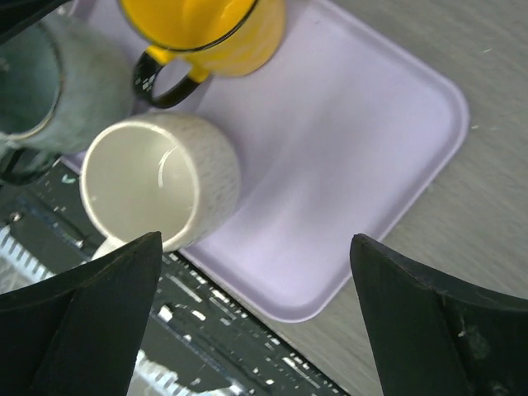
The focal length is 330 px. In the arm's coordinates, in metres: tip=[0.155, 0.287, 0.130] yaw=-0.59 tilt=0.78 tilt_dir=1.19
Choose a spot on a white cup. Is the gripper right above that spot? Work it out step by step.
White cup: at (160, 171)
Going straight down, the gripper lands at: (286, 207)
Gap right in the picture ≈ -0.091 m
Gap up in the picture ≈ 0.029 m
Picture right, in the arm's axes = (cos(yaw), sin(yaw)) = (cos(-0.59), sin(-0.59)) = (0.831, -0.556)
Picture up, in the arm's axes = (-sin(yaw), cos(yaw)) = (0.556, 0.831)
Move = gap right × picture right + gap up × picture up = -0.091 × (0.831, -0.556) + 0.029 × (0.556, 0.831) = (-0.059, 0.075) m
Goal = tip + move = (0.155, 0.287) + (-0.059, 0.075) = (0.096, 0.362) m
Length of the move = √((-0.059)² + 0.075²) = 0.095 m
Lined up (within 0.02 m)? 0.095 ≥ 0.02, so no
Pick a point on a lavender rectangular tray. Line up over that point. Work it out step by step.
Lavender rectangular tray: at (343, 128)
Going straight down, the gripper lands at: (286, 207)
Gap right in the picture ≈ 0.043 m
Gap up in the picture ≈ 0.062 m
Picture right, in the arm's axes = (cos(yaw), sin(yaw)) = (cos(-0.59), sin(-0.59)) = (0.831, -0.556)
Picture up, in the arm's axes = (-sin(yaw), cos(yaw)) = (0.556, 0.831)
Move = gap right × picture right + gap up × picture up = 0.043 × (0.831, -0.556) + 0.062 × (0.556, 0.831) = (0.070, 0.028) m
Goal = tip + move = (0.155, 0.287) + (0.070, 0.028) = (0.225, 0.315) m
Length of the move = √(0.070² + 0.028²) = 0.075 m
Lined up to begin with (within 0.02 m)? 0.075 ≥ 0.02, so no
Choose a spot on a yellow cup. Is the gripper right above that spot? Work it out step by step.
Yellow cup: at (226, 37)
Going straight down, the gripper lands at: (286, 207)
Gap right in the picture ≈ -0.022 m
Gap up in the picture ≈ 0.101 m
Picture right, in the arm's axes = (cos(yaw), sin(yaw)) = (cos(-0.59), sin(-0.59)) = (0.831, -0.556)
Picture up, in the arm's axes = (-sin(yaw), cos(yaw)) = (0.556, 0.831)
Move = gap right × picture right + gap up × picture up = -0.022 × (0.831, -0.556) + 0.101 × (0.556, 0.831) = (0.038, 0.096) m
Goal = tip + move = (0.155, 0.287) + (0.038, 0.096) = (0.193, 0.383) m
Length of the move = √(0.038² + 0.096²) = 0.103 m
Lined up (within 0.02 m)? 0.103 ≥ 0.02, so no
